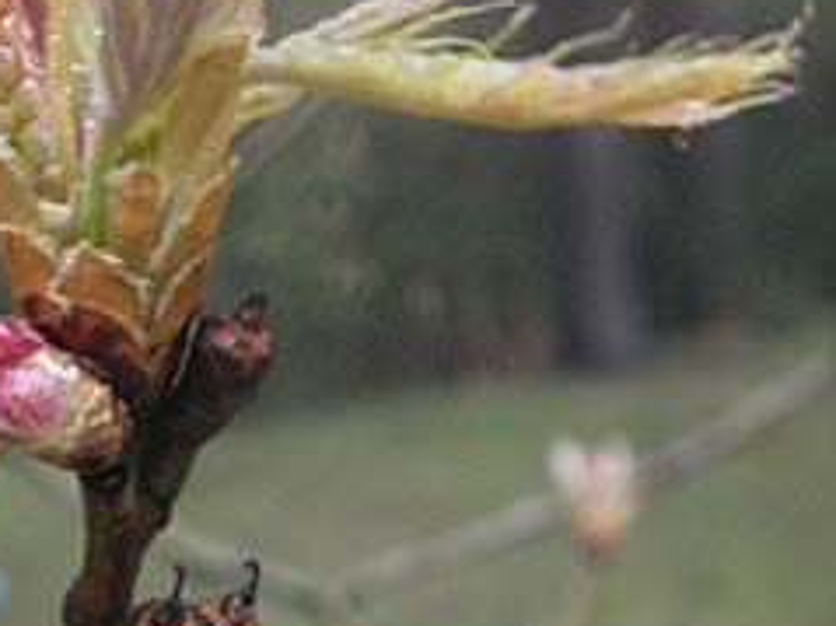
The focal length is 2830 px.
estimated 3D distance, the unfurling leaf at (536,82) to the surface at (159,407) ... 23 millimeters
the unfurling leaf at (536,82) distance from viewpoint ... 129 millimeters
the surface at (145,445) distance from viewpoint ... 132 millimeters
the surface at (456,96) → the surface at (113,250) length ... 17 millimeters
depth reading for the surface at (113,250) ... 128 millimeters
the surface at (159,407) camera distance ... 132 millimeters
